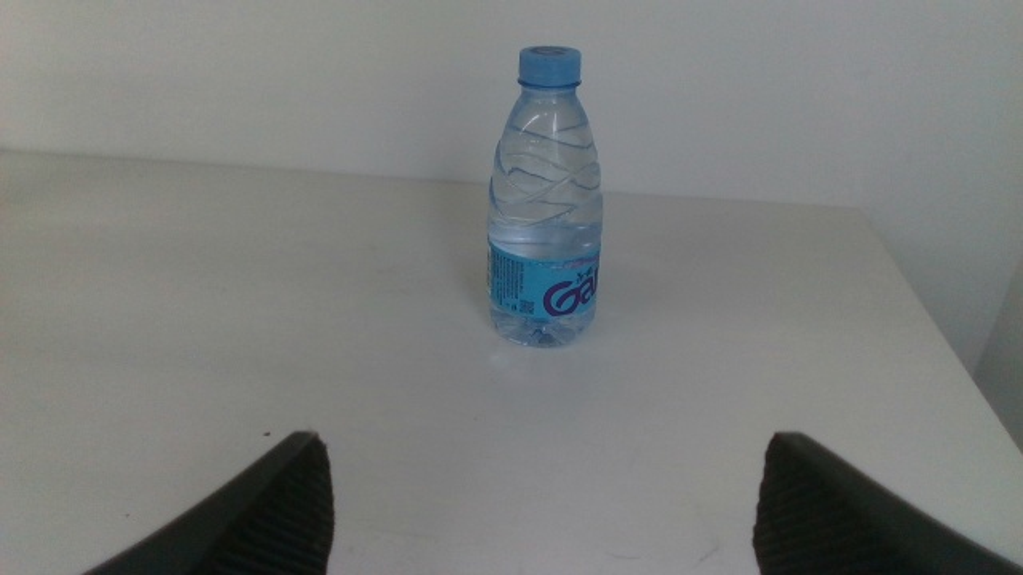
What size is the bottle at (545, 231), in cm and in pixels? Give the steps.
Real span: about 16.5 cm
Edge pixels: (545, 47), (545, 345)
Apparent span = 345 - 47 = 298 px
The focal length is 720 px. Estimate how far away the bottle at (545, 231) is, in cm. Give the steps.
Depth = focal length * real span / apparent span = 720 * 16.5 / 298 = 39.9 cm
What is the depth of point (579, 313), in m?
0.417
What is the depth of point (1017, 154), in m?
0.580
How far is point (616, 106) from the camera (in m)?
0.601
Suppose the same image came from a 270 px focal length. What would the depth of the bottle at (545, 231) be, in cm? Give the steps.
Depth = focal length * real span / apparent span = 270 * 16.5 / 298 = 14.9 cm
